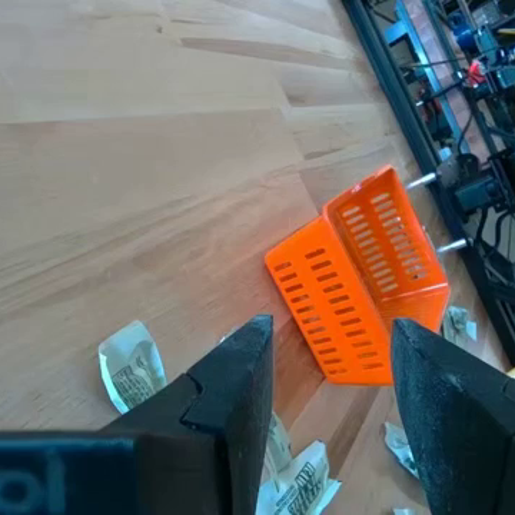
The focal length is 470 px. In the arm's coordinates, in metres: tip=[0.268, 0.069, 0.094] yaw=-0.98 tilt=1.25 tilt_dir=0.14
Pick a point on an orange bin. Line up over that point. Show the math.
Orange bin: at (342, 288)
Spot straight below the gripper: (87, 433)
Offset right in the image ~ 0.090 m
Offset up in the image ~ 0.090 m
Image right, in the arm's axes = (cos(yaw), sin(yaw)) = (cos(-0.98), sin(-0.98)) = (0.557, -0.830)
Image up, in the arm's axes = (-sin(yaw), cos(yaw)) = (0.830, 0.557)
Move = offset right * image right + offset up * image up = 0.090 * (0.557, -0.830) + 0.090 * (0.830, 0.557) = (0.125, -0.025) m
Target = tip + move = (0.268, 0.069) + (0.125, -0.025) = (0.393, 0.044) m
Distance to move = sqrt(0.125**2 + (-0.025)**2) = 0.127 m
Lined up before moving (within 0.02 m)? 0.127 >= 0.02, so no
